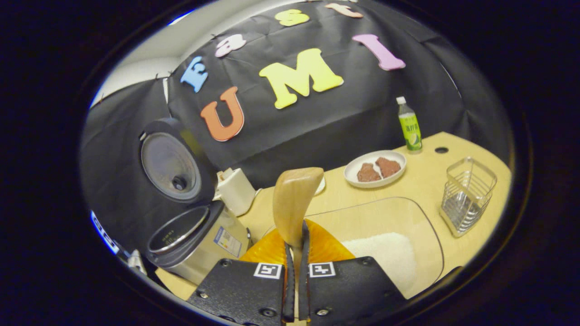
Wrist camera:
Estimate depth: the green bottle @ (410,126). (Unit: millimetres) Tell me briefly.
=> About 339 millimeters.
Between the wooden spoon @ (293,199) and the spot at pixel (248,194), what's closest to the camera? Tell me briefly.
=> Closer: the wooden spoon @ (293,199)
Straight-line distance, the spot at pixel (200,250) to the green bottle @ (410,126)? (Unit: millimetres) Tell me briefly.
=> Best guess: 619 millimeters.
